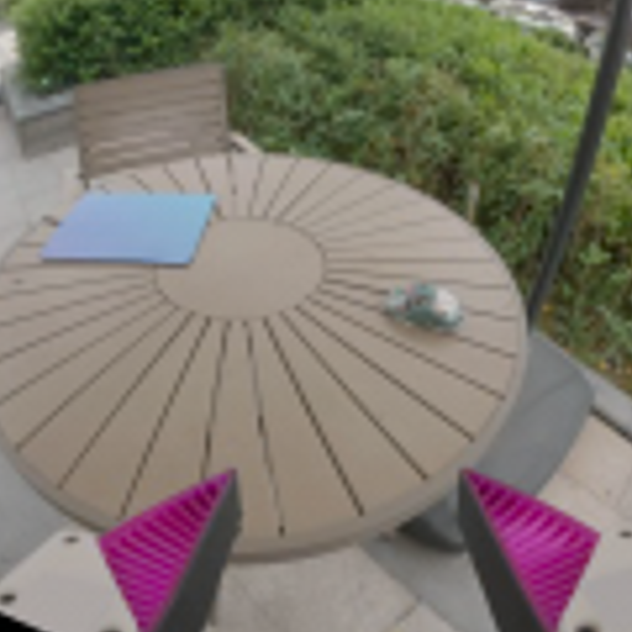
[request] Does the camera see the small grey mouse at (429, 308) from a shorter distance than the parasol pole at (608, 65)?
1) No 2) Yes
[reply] 2)
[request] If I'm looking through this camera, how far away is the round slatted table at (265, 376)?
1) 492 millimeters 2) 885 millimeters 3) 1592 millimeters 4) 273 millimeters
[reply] 1)
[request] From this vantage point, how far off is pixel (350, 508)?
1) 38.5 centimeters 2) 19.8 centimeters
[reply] 1)
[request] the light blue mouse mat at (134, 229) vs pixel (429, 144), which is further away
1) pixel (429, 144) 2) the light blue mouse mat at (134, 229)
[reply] 1)
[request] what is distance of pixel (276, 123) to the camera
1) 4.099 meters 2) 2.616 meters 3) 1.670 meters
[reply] 2)
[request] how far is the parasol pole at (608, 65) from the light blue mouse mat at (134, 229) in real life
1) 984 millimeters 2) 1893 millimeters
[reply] 1)
